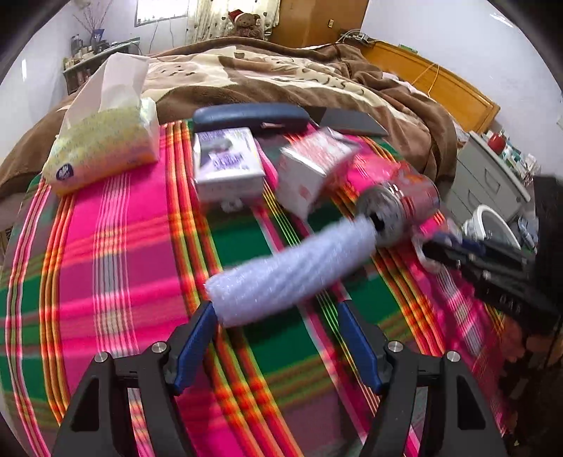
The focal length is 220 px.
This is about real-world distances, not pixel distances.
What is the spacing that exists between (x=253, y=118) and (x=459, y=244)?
248 mm

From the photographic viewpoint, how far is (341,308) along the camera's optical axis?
110mm

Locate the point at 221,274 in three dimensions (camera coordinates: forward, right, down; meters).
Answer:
(0.113, -0.031, 0.015)

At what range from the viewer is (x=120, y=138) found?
0.143 meters

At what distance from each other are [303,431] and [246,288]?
3.65 inches

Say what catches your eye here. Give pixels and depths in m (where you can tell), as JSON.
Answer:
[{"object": "plaid cloth", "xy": [105, 246], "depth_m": 0.130}, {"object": "bed", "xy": [281, 81]}, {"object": "quilted bubble-wrap roll", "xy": [289, 270], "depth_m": 0.116}, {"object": "red can", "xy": [404, 204], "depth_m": 0.131}]

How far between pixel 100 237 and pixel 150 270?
6.3cm

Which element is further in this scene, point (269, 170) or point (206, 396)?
point (269, 170)

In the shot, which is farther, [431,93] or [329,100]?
[431,93]

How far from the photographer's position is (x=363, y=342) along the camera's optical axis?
0.261ft

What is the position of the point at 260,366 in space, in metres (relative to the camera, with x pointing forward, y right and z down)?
(0.111, -0.010, 0.068)

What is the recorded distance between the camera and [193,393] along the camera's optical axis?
9.5 centimetres

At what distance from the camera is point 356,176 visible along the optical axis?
0.718 feet

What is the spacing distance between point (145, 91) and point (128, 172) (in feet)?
1.628

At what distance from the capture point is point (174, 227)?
15.0 cm

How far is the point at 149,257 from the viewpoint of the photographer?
0.133 meters

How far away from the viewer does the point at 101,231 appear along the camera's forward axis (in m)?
0.134

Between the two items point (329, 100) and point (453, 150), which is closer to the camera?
point (329, 100)
